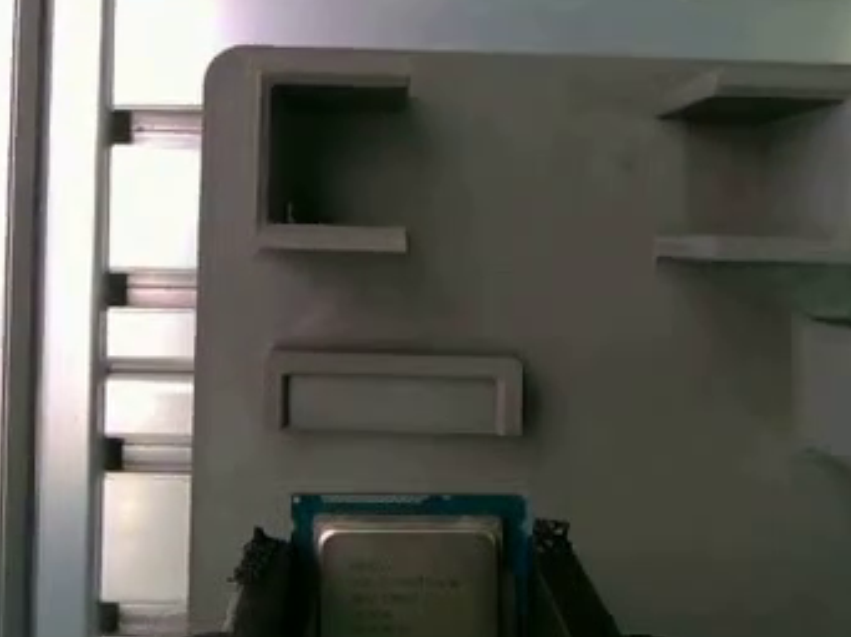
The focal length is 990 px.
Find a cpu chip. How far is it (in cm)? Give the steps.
Position in the image: (411, 585)
Opposite edges: (319, 618), (501, 618)
Size in the image = 501 - 319 = 182 px
Actual size ≈ 2.7 cm
Distance = focal length * actual size / size in the image = 990 * 2.7 / 182 = 14.7 cm
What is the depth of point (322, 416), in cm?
22.3
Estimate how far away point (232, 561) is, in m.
0.232
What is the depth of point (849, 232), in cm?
19.6
